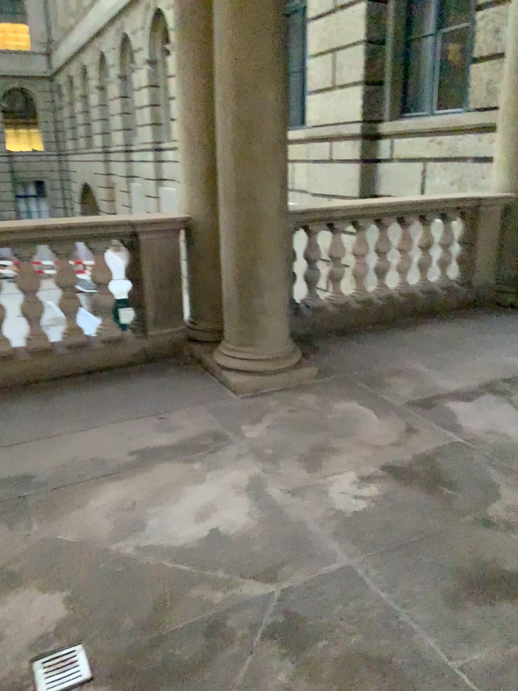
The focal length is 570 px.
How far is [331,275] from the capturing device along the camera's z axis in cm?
463

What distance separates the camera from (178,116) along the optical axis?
12.2 ft

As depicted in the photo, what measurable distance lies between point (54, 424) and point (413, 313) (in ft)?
10.2

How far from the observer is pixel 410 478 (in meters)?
2.52

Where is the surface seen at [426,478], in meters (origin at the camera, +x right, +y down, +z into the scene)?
(0.74, 0.61, 2.52)

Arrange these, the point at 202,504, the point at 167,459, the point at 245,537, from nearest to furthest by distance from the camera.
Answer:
1. the point at 245,537
2. the point at 202,504
3. the point at 167,459

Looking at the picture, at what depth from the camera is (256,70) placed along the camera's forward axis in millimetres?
3043

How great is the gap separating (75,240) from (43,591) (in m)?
2.30

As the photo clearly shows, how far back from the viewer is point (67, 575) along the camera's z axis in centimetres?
197

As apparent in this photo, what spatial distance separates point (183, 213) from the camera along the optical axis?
3920 millimetres

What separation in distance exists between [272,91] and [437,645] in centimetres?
267

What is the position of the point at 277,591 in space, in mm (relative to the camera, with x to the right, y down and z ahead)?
(66, 831, 1879)

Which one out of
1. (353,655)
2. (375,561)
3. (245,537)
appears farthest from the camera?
(245,537)

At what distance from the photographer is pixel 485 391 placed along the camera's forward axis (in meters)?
3.39

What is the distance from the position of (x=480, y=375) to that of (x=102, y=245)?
2.56 meters

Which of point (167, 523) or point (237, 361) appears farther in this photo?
point (237, 361)

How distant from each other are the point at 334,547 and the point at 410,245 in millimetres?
3368

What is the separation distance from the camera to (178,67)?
11.8ft

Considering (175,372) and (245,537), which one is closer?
(245,537)

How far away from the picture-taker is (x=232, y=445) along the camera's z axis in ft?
9.32

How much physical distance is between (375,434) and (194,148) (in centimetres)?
215

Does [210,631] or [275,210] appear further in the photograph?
[275,210]

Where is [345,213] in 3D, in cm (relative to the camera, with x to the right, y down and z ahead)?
(68, -97, 445)
